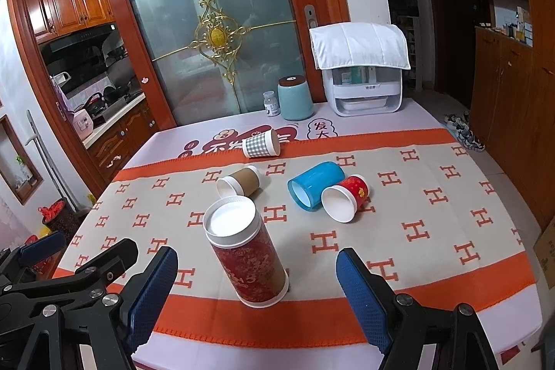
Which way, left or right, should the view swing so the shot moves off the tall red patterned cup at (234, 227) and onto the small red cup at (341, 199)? right
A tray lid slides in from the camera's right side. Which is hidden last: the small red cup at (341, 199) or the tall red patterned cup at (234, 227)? the tall red patterned cup
